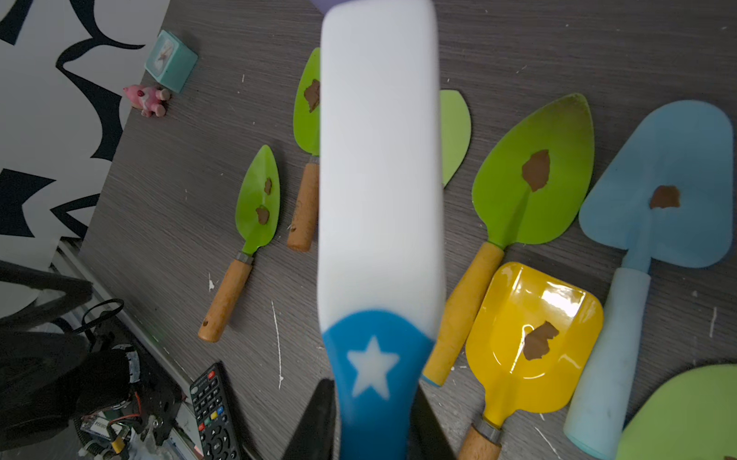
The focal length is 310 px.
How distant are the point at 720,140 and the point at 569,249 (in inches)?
3.71

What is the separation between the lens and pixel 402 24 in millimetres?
76

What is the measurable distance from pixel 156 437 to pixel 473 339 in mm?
376

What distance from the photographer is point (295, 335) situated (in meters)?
0.31

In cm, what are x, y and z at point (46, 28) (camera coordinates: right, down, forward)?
(-45.9, -26.9, 43.6)

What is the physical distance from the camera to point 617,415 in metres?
0.17

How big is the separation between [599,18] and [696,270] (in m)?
0.17

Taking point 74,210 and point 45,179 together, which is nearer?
point 45,179

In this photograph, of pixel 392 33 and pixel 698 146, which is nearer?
pixel 392 33

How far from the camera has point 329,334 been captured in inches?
2.96

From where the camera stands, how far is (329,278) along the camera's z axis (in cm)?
7.7

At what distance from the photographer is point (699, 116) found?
0.17m

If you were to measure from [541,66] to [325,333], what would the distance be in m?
0.26

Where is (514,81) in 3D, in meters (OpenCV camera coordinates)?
(0.117, -0.111, 0.242)

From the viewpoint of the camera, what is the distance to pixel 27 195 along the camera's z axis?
48.5 cm

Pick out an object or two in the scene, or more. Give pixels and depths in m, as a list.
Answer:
- brush [377,154]: 0.077 m

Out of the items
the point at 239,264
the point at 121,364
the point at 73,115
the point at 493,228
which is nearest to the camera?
the point at 493,228

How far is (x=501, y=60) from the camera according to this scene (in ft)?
0.82
